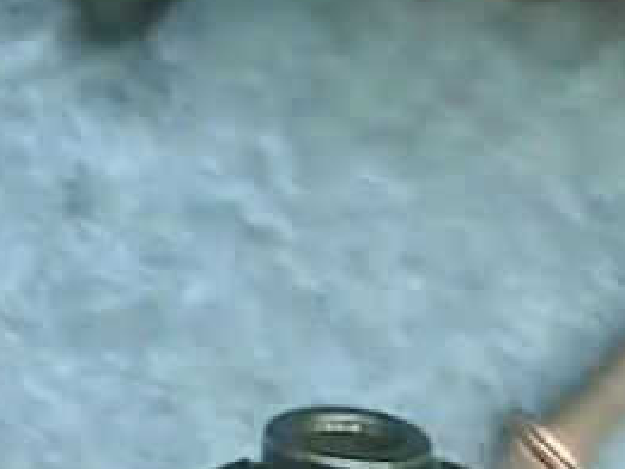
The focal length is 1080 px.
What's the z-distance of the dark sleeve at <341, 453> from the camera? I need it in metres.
approximately 0.112 m
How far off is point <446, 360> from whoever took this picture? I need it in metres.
approximately 0.190 m
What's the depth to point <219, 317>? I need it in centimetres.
approximately 19.6 cm
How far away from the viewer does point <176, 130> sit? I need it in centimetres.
approximately 19.2 cm
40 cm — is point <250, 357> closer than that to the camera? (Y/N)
Y
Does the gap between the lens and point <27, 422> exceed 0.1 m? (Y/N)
Y
